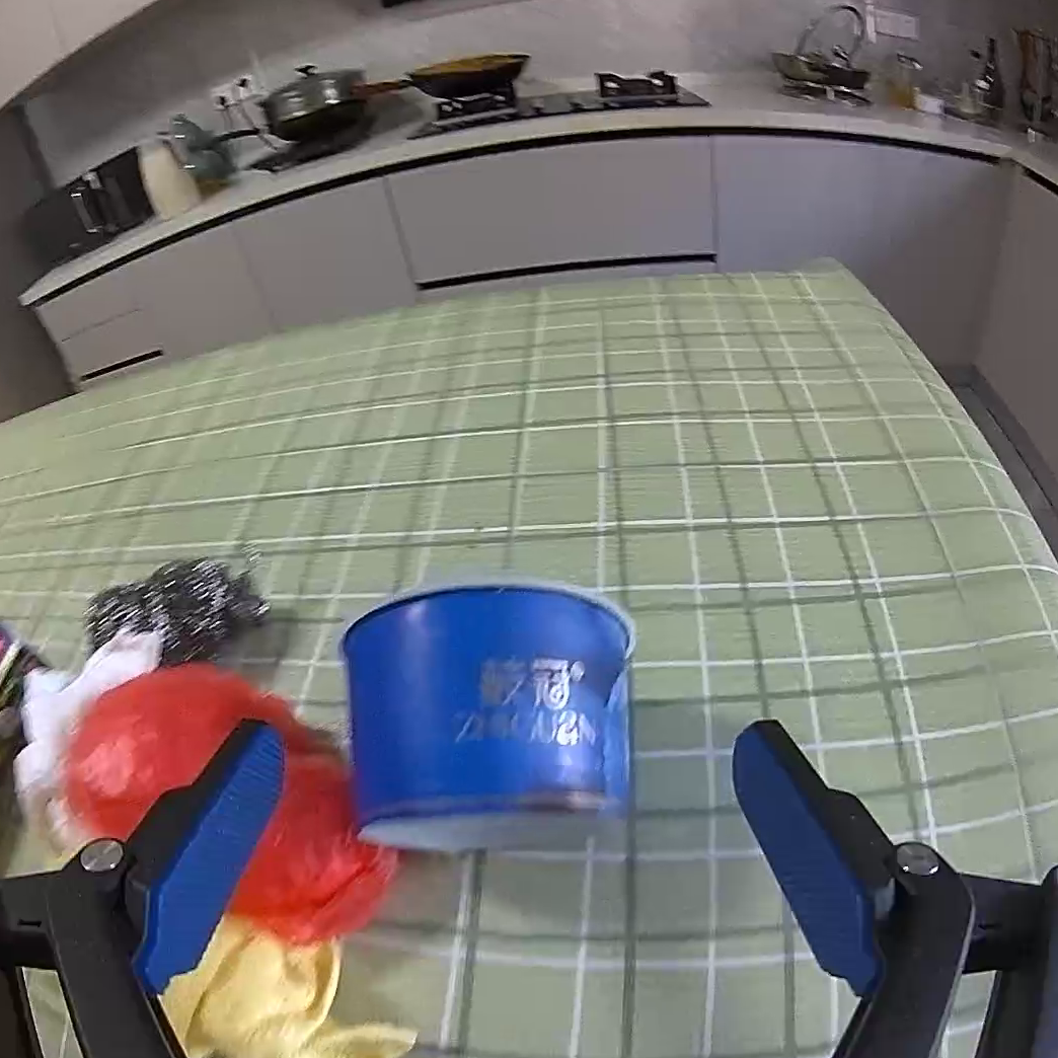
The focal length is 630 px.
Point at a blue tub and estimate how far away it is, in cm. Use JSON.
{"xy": [490, 720], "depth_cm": 12.8}
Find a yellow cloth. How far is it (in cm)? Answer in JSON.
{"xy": [288, 1013], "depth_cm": 12.3}
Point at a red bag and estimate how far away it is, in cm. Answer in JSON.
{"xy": [314, 854], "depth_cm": 14.9}
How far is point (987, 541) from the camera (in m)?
0.207
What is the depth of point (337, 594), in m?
0.257
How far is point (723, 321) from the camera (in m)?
0.343
